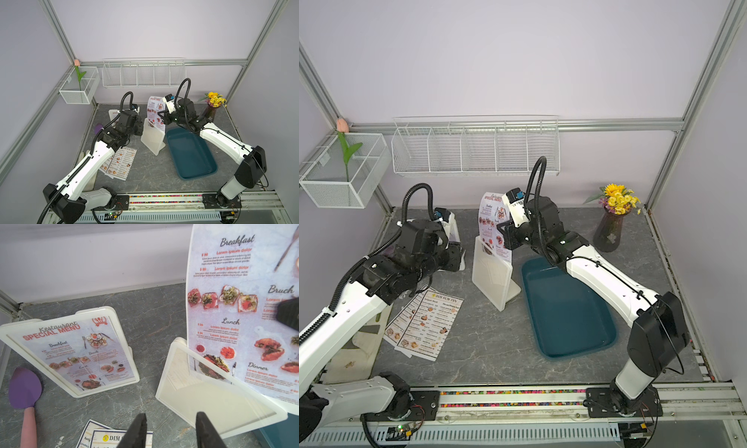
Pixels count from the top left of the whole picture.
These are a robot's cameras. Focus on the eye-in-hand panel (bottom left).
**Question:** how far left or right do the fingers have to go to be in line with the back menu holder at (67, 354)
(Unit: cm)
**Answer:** Left 18.6 cm.

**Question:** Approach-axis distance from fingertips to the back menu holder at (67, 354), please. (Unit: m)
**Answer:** Approx. 0.153 m.

